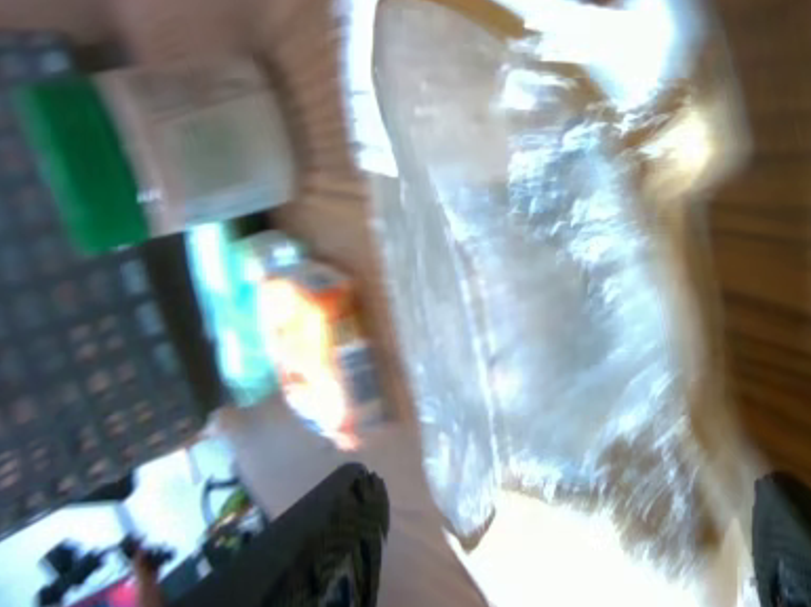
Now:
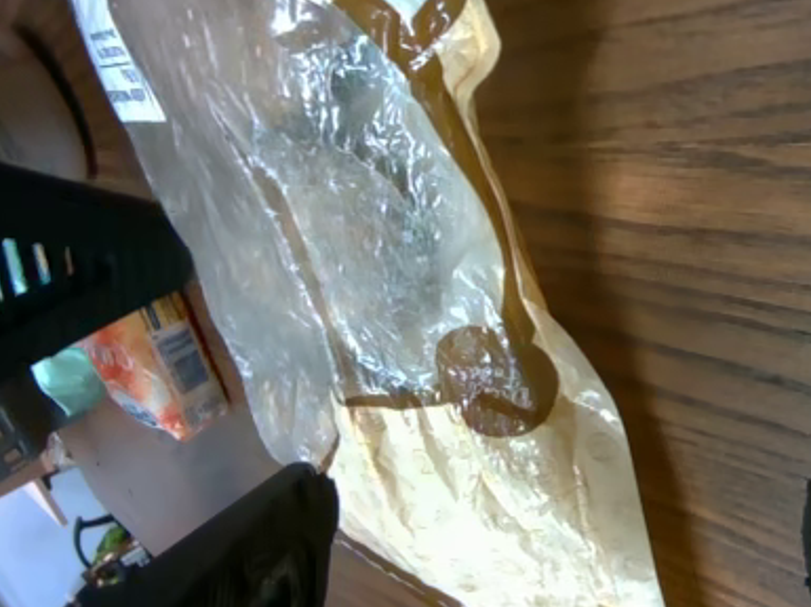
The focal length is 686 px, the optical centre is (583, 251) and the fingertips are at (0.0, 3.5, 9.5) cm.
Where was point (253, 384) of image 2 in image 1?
[432, 430]
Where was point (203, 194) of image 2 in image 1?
[416, 250]
